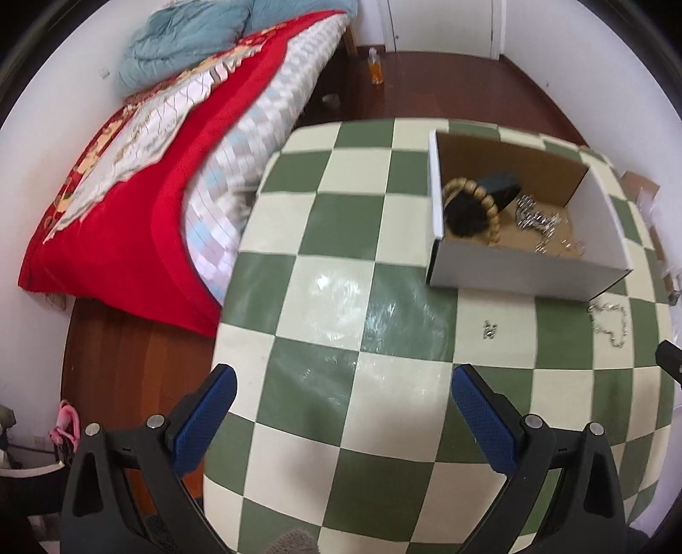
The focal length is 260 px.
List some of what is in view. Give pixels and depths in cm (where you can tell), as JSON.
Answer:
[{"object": "small silver earring", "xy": [489, 329], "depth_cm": 18.8}, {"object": "green-and-cream checkered table", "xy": [341, 324], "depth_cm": 21.5}, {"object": "white cardboard box", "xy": [511, 273], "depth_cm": 16.3}, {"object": "wooden bead bracelet", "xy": [480, 195]}, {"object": "silver coin bracelet", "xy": [609, 319]}, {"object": "red quilt", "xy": [144, 174], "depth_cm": 29.3}]

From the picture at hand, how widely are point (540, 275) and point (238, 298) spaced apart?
0.269m

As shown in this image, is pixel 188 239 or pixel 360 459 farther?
pixel 188 239

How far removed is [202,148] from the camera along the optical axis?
0.983 feet

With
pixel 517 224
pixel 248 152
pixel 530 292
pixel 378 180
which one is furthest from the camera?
pixel 248 152

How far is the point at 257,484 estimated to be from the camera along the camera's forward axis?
0.173 metres

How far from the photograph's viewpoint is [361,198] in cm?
26.1

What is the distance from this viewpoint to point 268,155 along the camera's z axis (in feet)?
1.207

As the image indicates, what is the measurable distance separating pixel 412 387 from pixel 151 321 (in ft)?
3.301

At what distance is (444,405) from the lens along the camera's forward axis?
175 millimetres

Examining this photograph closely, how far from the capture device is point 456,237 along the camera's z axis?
8.77 inches

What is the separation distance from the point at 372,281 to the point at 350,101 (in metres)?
1.299

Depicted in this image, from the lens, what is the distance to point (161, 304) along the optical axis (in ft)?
1.387

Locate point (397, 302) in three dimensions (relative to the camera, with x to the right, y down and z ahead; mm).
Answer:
(45, 11, 213)

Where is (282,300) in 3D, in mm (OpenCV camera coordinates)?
(-55, 10, 234)

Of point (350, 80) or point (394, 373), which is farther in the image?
point (350, 80)

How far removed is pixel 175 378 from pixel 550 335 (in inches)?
37.29

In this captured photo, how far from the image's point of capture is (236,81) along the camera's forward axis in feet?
1.323
